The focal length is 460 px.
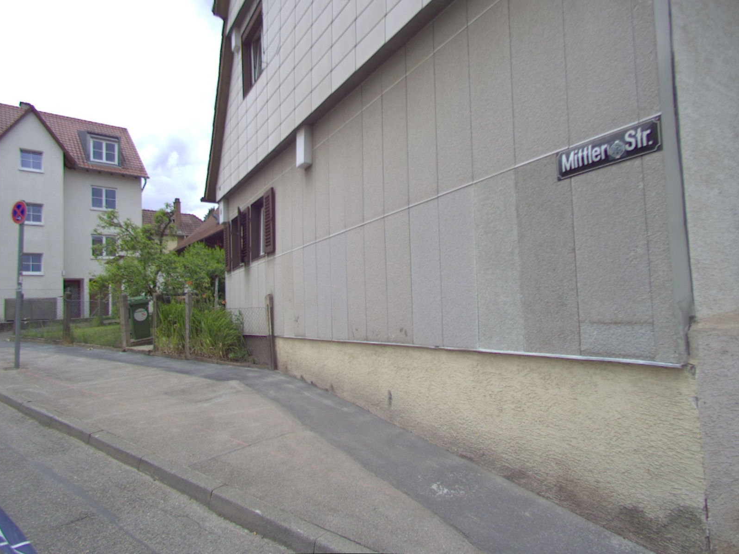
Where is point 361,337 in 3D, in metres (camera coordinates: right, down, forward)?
(-0.09, 0.63, 4.94)

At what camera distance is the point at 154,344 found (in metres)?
10.3

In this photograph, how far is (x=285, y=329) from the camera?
6.96 m

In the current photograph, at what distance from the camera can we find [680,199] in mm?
2368

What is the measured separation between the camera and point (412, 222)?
167 inches

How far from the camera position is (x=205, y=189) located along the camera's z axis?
10.2 metres

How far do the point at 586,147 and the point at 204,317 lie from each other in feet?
25.0

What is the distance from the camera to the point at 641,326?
2.51 metres

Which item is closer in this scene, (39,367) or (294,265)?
(294,265)

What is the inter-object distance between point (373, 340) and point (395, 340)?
394 mm

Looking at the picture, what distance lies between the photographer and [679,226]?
7.77 ft

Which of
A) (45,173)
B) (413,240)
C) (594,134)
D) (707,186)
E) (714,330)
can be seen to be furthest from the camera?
(45,173)

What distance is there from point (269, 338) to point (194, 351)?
6.90ft

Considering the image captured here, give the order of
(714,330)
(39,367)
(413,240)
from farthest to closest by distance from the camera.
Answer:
(39,367)
(413,240)
(714,330)

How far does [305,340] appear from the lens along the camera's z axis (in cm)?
623

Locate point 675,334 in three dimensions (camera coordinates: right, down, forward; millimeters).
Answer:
(1515, 276, 2364)

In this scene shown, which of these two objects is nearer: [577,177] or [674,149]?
[674,149]

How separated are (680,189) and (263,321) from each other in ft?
21.8

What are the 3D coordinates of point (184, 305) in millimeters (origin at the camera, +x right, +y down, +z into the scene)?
(-3553, 537, 8667)

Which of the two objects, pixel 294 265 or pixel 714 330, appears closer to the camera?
pixel 714 330

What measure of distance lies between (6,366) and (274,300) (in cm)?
600

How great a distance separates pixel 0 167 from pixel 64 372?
20758 mm

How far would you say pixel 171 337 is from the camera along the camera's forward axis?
891 cm
